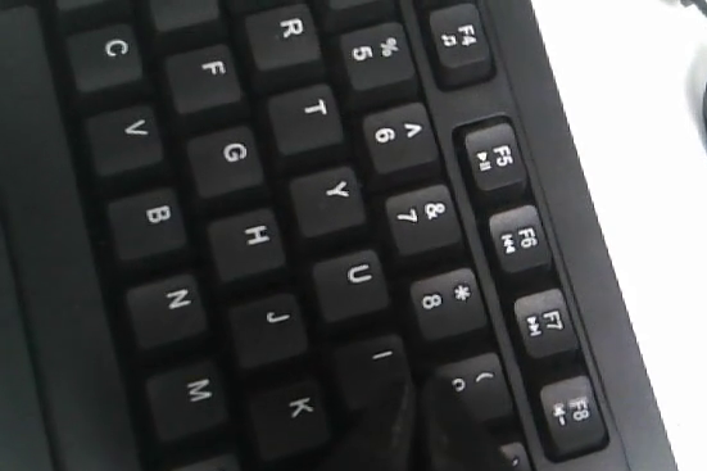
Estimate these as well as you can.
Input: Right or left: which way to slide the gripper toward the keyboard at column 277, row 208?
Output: left
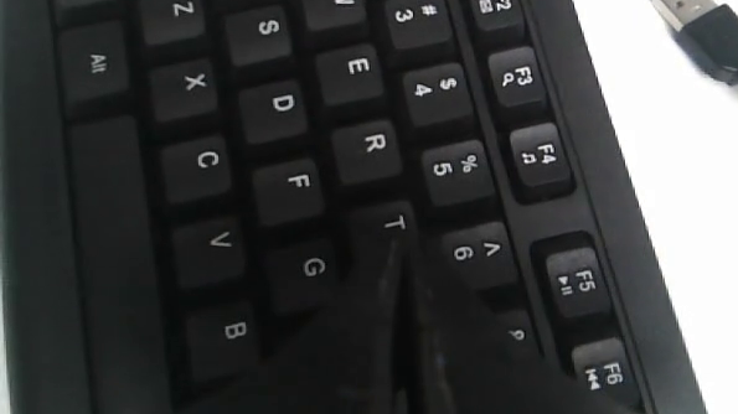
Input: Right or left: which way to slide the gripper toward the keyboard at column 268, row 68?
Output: left
